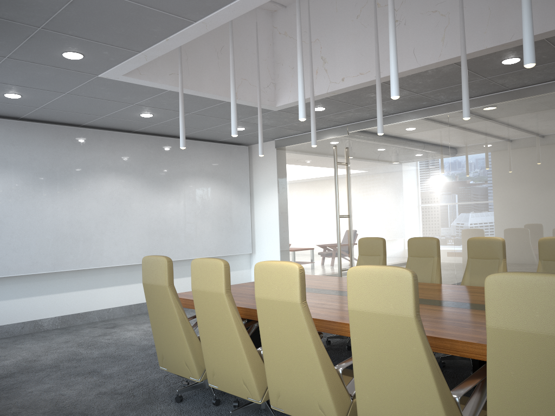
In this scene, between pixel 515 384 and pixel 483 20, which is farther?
pixel 483 20

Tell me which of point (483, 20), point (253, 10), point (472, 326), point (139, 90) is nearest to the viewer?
point (472, 326)

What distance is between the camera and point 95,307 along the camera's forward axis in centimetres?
865

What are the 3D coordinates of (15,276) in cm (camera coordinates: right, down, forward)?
(-423, 111, 775)

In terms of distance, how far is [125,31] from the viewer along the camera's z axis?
4496 millimetres

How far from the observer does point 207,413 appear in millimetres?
4266

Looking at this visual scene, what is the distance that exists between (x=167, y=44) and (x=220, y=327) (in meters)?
2.86

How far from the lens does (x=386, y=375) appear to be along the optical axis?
2.75 meters

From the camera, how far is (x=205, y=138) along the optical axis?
1021cm

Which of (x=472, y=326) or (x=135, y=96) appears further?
(x=135, y=96)

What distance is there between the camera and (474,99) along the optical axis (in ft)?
24.6

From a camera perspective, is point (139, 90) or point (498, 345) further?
point (139, 90)

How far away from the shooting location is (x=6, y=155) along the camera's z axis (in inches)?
297

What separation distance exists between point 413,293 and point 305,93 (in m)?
5.10

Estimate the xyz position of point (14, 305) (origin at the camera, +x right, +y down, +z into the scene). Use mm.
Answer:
(-4223, 1564, 7729)

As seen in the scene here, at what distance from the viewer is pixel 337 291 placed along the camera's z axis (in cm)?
523

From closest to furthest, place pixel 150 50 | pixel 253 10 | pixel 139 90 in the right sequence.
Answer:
pixel 150 50, pixel 139 90, pixel 253 10

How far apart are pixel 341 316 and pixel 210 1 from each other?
2.78 meters

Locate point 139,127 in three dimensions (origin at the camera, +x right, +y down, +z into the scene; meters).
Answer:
(-2.53, -1.48, 8.81)

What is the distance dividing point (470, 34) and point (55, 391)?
19.4 feet

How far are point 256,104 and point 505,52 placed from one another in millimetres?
3514

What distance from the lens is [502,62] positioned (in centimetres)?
577

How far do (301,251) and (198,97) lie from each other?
440 cm
